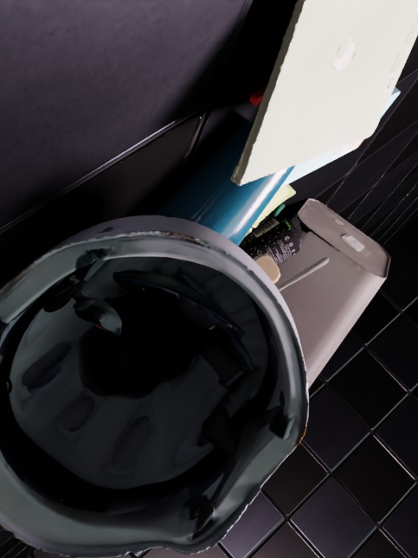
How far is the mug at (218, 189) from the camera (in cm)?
66.9
